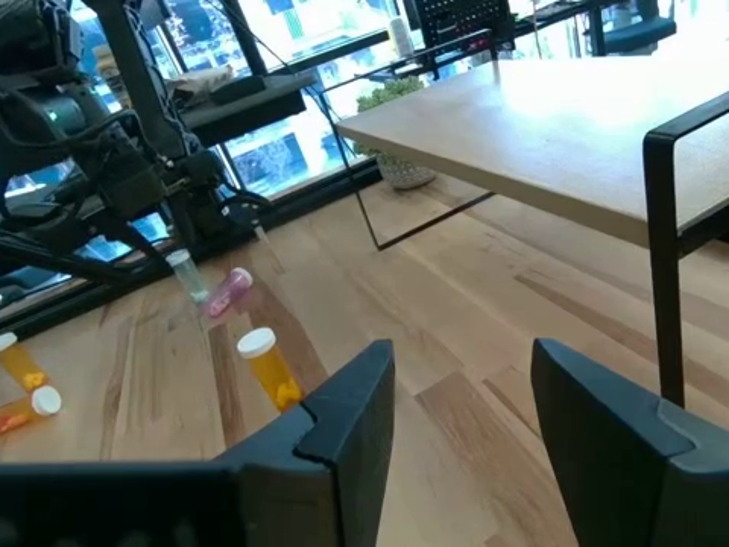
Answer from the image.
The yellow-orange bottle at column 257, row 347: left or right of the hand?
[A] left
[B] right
A
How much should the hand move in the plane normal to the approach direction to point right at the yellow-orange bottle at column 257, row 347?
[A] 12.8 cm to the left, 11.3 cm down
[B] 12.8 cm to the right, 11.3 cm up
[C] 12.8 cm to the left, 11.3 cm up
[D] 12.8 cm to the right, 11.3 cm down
A
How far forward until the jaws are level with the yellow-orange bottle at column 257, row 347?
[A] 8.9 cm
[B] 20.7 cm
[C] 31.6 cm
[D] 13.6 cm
B
